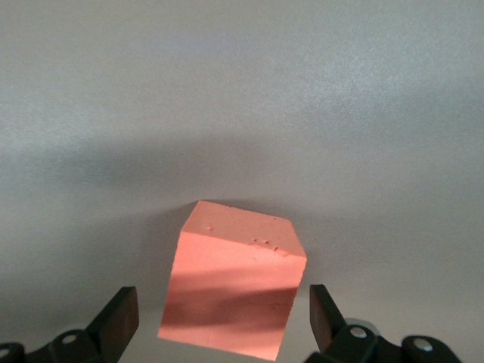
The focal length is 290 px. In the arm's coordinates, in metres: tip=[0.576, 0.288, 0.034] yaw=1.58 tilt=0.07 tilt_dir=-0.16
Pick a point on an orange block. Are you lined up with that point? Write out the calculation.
Orange block: pixel (234, 291)
Spot straight below the gripper: (224, 289)
Offset right in the image ≈ 0.006 m
Offset up in the image ≈ 0.011 m
Image right, in the arm's axes = (cos(yaw), sin(yaw)) = (cos(1.58), sin(1.58)) = (-0.009, 1.000)
Image up, in the arm's axes = (-sin(yaw), cos(yaw)) = (-1.000, -0.009)
Move = offset right × image right + offset up × image up = 0.006 × (-0.009, 1.000) + 0.011 × (-1.000, -0.009) = (-0.011, 0.006) m
New position = tip + move = (0.576, 0.288) + (-0.011, 0.006) = (0.565, 0.294) m
Length of the move = √((-0.011)² + 0.006²) = 0.013 m
Lined up (within 0.02 m)? 0.013 < 0.02, so yes
